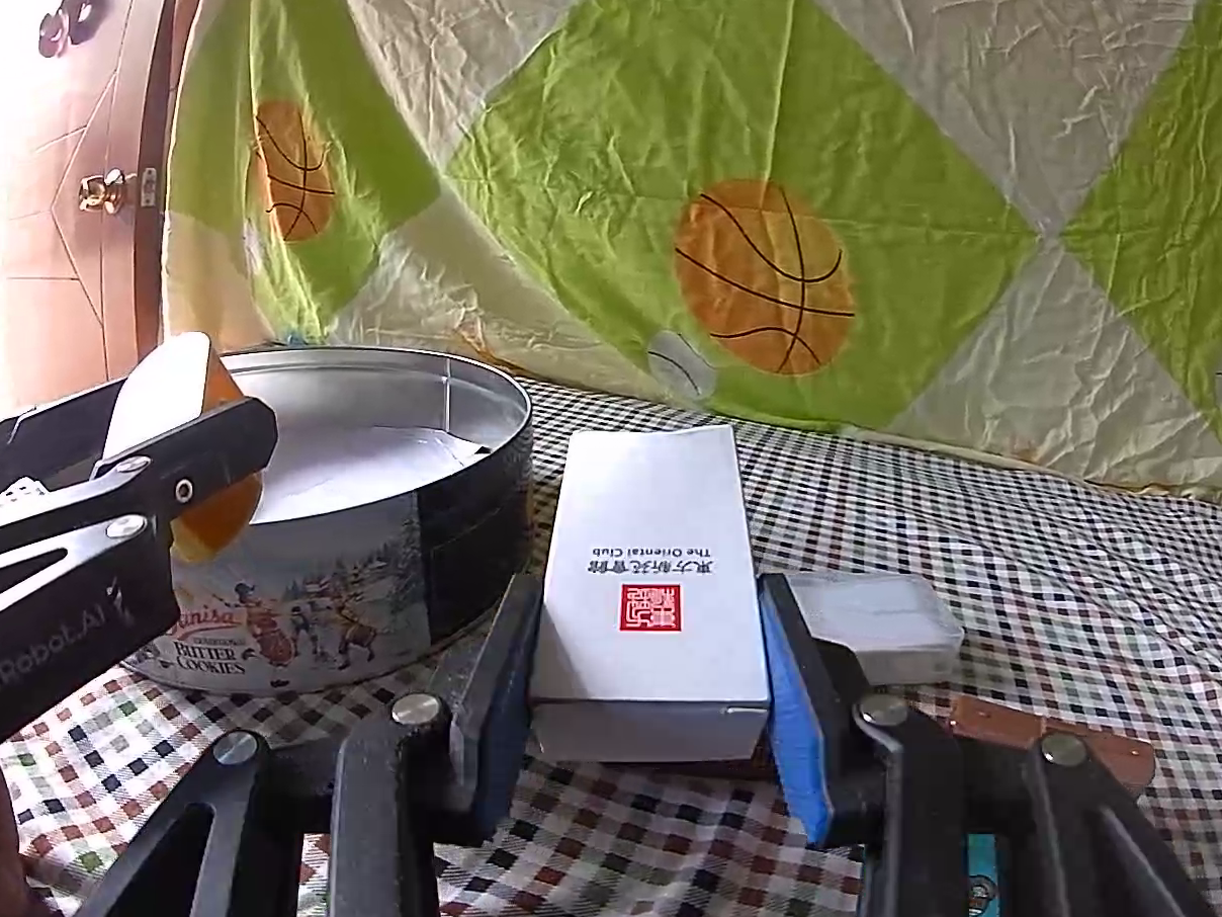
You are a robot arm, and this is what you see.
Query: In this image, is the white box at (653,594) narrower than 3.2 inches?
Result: Yes.
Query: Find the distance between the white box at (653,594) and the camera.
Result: The depth is 11 centimeters.
